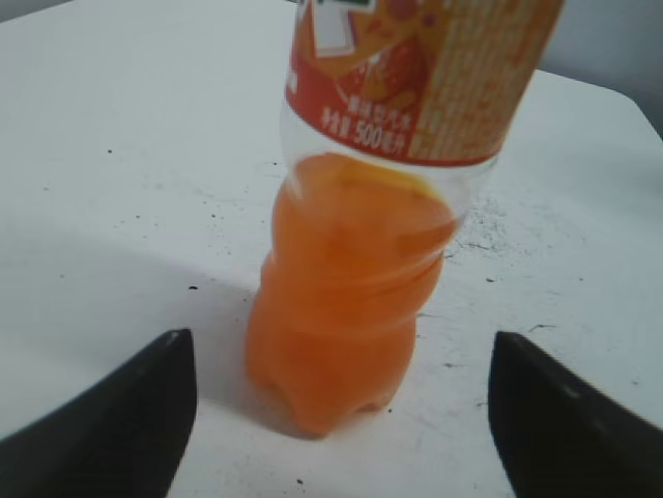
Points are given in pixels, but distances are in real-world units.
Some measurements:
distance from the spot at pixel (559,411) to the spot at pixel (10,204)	9.8 inches
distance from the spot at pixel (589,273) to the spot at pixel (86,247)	10.5 inches
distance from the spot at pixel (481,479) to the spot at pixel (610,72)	22.0 inches
